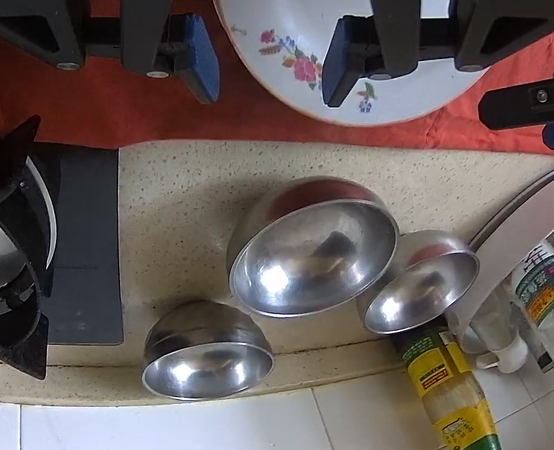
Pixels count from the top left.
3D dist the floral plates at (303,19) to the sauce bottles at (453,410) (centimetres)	40.5
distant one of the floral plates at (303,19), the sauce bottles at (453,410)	sauce bottles
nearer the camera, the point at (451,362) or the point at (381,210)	point at (381,210)
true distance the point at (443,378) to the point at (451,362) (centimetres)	2.1
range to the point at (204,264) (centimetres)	31.9
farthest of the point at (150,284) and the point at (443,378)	point at (443,378)
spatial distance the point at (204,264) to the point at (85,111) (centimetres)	16.3
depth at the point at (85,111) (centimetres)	18.7
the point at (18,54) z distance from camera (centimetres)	15.3
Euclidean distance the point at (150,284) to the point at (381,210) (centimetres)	18.9
